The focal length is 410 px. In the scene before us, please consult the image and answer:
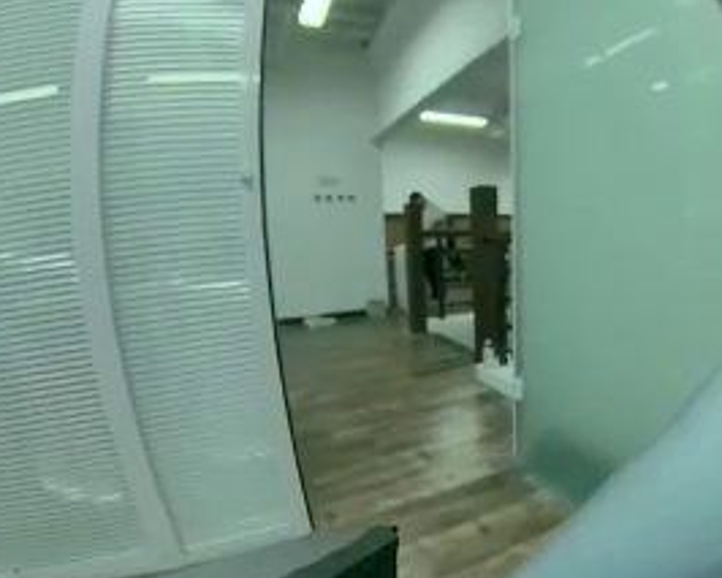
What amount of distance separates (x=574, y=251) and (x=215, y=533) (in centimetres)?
160.5

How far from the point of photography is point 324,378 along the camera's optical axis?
3.215m

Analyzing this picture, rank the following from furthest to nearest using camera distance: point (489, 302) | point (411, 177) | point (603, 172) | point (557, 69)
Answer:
1. point (411, 177)
2. point (489, 302)
3. point (557, 69)
4. point (603, 172)

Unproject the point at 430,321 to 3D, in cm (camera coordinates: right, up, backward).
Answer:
(73.4, -35.1, -440.5)

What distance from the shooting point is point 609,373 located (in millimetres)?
1092

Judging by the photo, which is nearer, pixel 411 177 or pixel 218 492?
pixel 218 492

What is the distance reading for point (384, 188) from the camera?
523.3 centimetres

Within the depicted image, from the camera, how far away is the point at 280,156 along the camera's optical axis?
4956mm

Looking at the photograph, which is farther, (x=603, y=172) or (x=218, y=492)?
(x=218, y=492)

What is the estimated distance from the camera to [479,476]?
1.620 m

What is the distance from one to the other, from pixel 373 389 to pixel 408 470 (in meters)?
1.096

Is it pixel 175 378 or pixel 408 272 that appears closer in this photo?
pixel 175 378

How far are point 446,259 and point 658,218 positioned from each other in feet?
11.714

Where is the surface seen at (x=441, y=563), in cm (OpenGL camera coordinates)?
(21.6, -90.0, -116.6)

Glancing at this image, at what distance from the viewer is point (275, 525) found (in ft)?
4.650

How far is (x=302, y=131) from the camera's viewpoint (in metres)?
4.971

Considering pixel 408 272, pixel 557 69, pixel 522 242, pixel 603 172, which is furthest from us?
pixel 408 272

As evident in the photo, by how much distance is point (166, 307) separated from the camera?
4.198 ft

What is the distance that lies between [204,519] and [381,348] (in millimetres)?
2661

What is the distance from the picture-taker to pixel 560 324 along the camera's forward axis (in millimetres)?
1322

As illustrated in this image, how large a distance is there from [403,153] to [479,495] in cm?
438.2

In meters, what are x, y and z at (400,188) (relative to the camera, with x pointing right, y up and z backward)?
(0.457, 1.255, -5.123)

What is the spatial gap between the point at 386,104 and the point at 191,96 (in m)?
3.683
